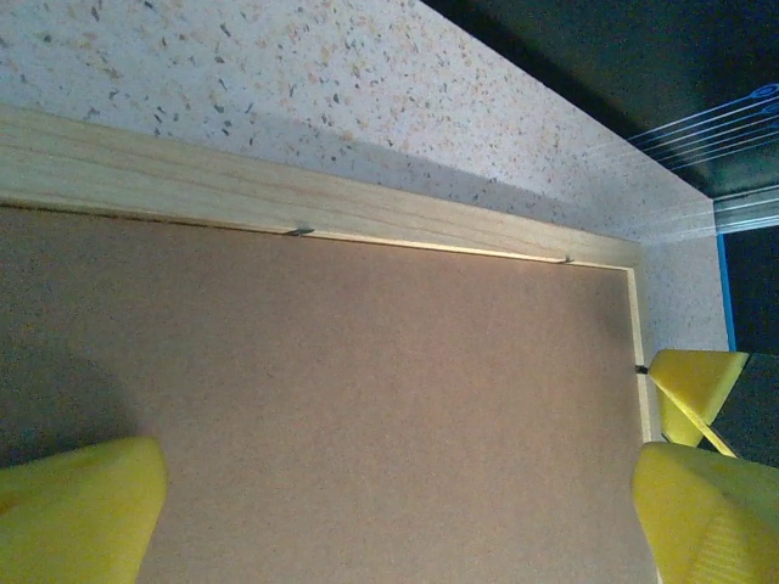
**Question:** How far does the arm still need to advance before the fingertips are even with the brown board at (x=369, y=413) in m? Number only.
**Answer:** 0.045

**Question:** I need to line up with the brown board. How far sideways in m? Number only. Count right as positive.
**Answer:** -0.008

